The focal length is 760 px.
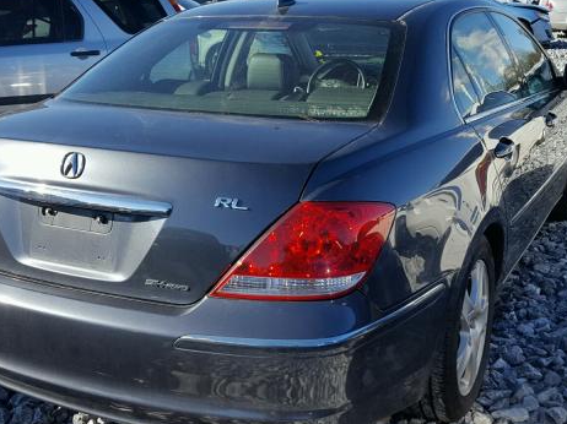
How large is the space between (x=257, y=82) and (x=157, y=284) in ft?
3.74

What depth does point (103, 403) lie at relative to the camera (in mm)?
2252

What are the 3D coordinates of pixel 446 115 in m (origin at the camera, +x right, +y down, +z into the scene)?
(0.59, -0.35, 2.79)

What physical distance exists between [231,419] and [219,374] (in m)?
0.14

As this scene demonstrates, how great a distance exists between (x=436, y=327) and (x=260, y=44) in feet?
4.85

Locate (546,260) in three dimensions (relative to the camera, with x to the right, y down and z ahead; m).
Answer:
(1.61, 0.30, 4.73)

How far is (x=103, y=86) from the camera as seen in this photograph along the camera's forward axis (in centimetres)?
304

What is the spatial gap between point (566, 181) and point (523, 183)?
170 cm

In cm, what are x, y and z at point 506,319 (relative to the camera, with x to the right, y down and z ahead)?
(112, 54, 388)

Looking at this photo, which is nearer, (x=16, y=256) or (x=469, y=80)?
(x=16, y=256)

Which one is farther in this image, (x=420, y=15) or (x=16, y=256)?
(x=420, y=15)

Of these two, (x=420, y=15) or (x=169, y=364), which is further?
(x=420, y=15)

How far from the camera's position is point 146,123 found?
249 cm

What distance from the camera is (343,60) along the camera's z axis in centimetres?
306

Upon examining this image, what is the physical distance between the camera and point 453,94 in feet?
9.55

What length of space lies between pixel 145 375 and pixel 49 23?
5.27 meters

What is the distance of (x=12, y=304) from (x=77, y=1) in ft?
16.6

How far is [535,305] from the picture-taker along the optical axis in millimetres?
4037

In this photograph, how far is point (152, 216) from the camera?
2.15m

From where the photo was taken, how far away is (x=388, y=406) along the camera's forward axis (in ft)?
7.67

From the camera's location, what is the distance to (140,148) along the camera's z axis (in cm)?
225
